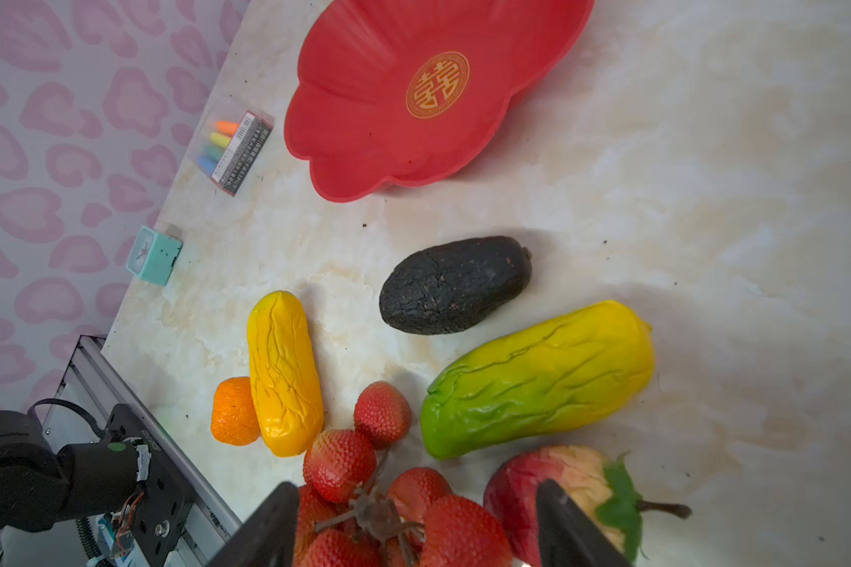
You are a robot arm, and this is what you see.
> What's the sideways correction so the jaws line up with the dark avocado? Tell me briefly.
Should be 0.022m right.
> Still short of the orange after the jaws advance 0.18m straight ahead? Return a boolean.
false
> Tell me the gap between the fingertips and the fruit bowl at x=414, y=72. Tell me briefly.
Estimated at 0.325m.
